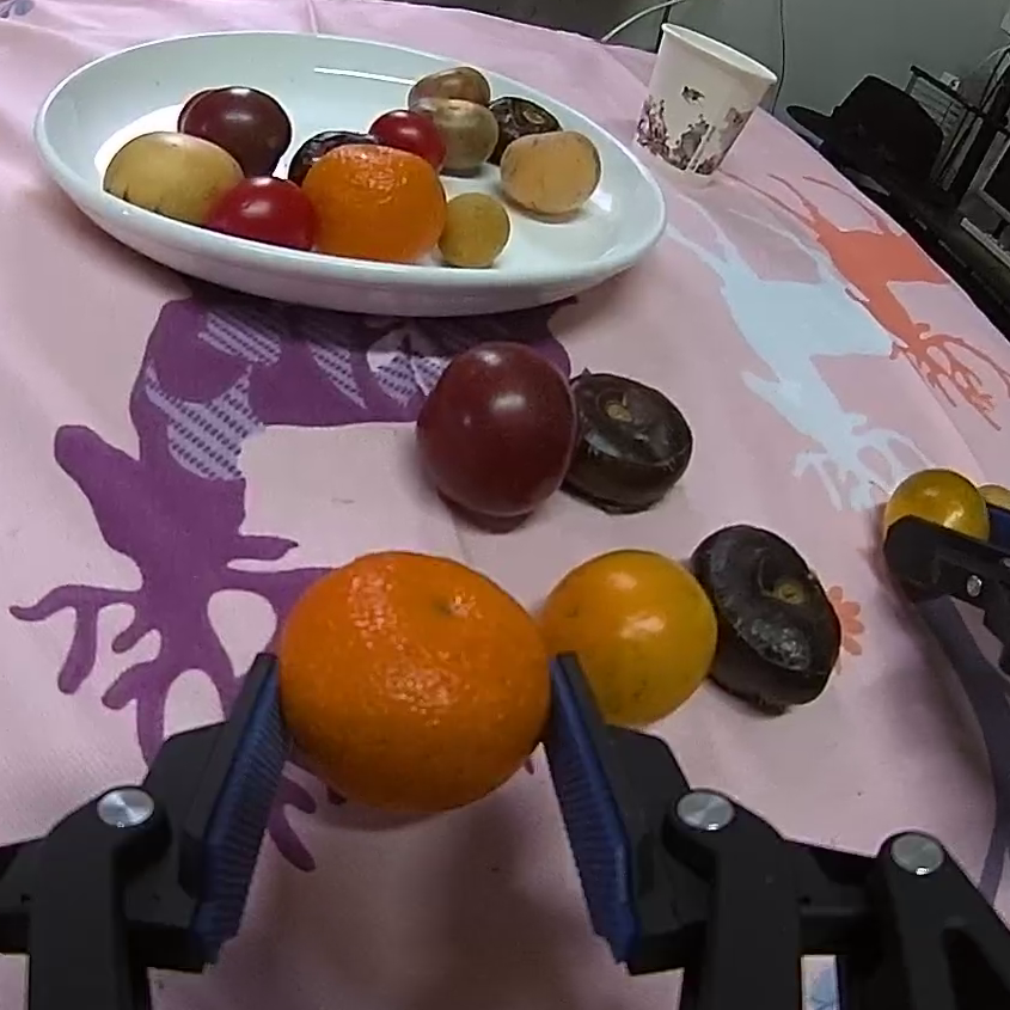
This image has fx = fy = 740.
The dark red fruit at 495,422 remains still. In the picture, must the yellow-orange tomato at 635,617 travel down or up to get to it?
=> up
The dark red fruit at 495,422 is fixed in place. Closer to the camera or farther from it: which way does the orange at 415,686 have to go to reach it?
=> farther
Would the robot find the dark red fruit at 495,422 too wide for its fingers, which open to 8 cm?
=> nope
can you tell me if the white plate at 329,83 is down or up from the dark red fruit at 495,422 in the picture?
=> up
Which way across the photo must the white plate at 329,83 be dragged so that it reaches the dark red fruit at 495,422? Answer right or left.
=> right
